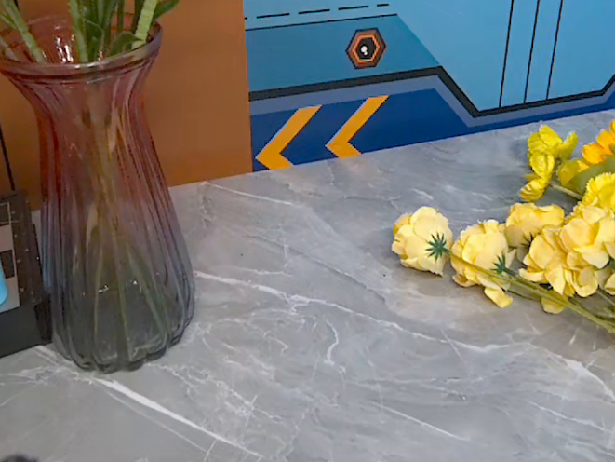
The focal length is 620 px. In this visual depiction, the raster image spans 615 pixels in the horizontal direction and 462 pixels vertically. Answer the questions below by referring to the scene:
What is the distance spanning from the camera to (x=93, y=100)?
363 millimetres

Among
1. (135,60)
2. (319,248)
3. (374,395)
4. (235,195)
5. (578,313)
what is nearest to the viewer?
(135,60)

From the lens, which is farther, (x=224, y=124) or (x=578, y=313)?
(x=224, y=124)

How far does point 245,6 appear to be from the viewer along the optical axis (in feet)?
1.969

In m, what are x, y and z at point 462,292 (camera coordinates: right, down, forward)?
(0.129, 0.045, 0.521)

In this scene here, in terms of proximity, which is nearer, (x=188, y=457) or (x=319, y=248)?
(x=188, y=457)

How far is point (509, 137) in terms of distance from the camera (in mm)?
737

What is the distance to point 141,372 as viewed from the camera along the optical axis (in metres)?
0.464

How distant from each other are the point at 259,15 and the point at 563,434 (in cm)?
43.7

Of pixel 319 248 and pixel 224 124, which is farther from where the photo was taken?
pixel 224 124

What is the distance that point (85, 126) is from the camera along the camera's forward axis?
0.375 m

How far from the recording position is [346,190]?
0.649 metres

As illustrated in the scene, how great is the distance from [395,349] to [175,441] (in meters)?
0.162

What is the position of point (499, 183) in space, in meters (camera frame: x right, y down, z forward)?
(0.205, -0.049, 0.653)

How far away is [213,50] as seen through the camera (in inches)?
24.15

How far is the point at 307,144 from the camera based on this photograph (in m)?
0.702

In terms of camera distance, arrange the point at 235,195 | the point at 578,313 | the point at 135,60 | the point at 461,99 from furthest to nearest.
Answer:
the point at 461,99
the point at 235,195
the point at 578,313
the point at 135,60

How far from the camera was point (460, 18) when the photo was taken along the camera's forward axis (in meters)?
0.681

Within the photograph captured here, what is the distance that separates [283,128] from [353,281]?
21.7 cm

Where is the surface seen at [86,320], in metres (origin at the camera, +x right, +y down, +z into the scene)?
(-0.146, 0.053, 0.443)

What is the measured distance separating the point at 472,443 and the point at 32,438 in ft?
0.906

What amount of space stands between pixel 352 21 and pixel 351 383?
364mm

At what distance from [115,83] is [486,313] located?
322 mm
